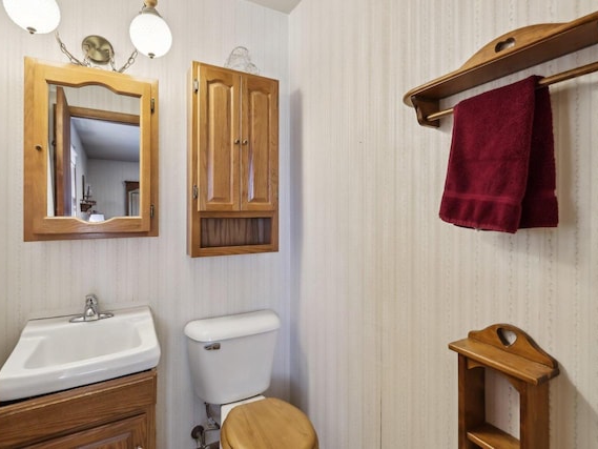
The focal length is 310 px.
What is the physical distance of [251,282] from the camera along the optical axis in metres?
1.80

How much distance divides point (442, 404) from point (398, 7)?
1397 mm

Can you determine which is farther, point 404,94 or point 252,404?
point 252,404

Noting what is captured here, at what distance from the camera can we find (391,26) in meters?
1.20

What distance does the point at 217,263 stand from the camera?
170 cm

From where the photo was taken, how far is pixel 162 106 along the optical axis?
1535mm

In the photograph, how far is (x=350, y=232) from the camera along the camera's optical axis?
1.43 m

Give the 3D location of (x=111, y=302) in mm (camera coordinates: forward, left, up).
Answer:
(1445, 886, -368)

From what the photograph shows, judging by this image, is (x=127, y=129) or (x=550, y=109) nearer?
(x=550, y=109)

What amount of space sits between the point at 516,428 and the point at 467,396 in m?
0.13

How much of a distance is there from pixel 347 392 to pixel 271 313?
0.55 m

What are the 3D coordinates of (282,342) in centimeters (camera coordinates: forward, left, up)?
(190, 11, -72)

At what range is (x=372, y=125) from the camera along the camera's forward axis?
1304mm

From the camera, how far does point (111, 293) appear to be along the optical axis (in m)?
1.44

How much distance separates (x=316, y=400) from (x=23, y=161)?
1749 mm

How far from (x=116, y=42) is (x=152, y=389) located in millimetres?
1534

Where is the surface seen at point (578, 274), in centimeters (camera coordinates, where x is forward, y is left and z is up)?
(74, -64, -12)

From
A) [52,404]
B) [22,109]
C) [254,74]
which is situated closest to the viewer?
[52,404]

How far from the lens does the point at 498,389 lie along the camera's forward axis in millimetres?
878

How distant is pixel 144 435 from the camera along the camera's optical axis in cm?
115

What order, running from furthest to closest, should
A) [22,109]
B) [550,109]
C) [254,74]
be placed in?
[254,74], [22,109], [550,109]

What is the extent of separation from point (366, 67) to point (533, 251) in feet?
3.12

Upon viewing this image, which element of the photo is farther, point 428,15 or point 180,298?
point 180,298
